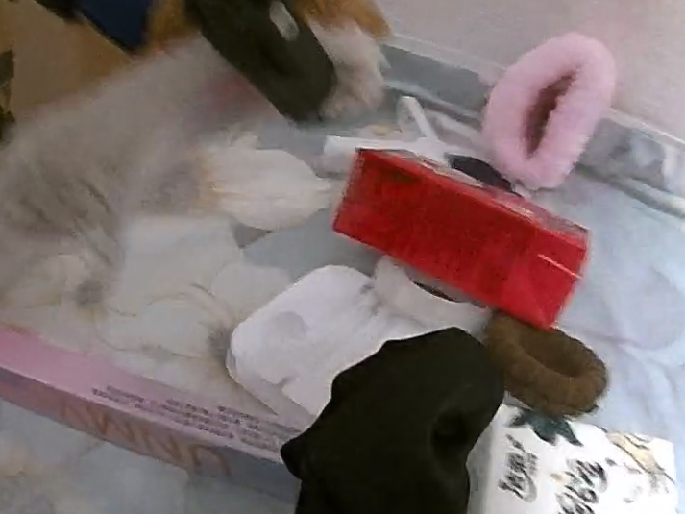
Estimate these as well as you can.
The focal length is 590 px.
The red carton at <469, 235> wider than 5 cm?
No
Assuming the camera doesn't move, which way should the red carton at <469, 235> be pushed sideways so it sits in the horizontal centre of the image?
Left
